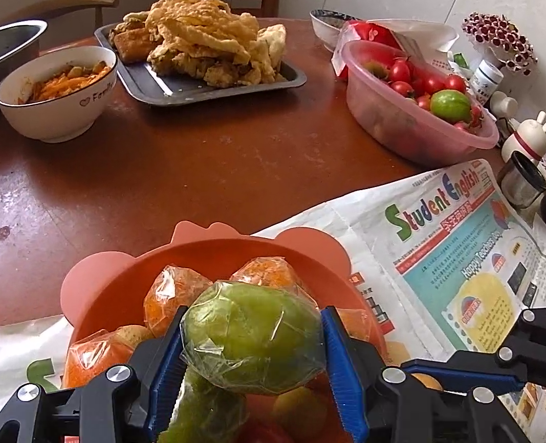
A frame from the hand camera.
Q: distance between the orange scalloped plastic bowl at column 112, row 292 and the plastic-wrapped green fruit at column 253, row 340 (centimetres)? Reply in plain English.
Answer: Around 8.8 centimetres.
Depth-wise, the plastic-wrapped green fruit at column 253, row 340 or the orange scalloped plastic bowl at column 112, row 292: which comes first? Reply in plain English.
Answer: It's the plastic-wrapped green fruit.
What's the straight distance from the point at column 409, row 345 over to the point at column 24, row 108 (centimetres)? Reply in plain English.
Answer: About 31.8 centimetres apart.
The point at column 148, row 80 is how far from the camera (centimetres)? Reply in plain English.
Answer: Roughly 31.1 centimetres from the viewpoint.
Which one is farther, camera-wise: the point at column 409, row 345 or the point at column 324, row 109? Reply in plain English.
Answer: The more distant is the point at column 324, row 109.
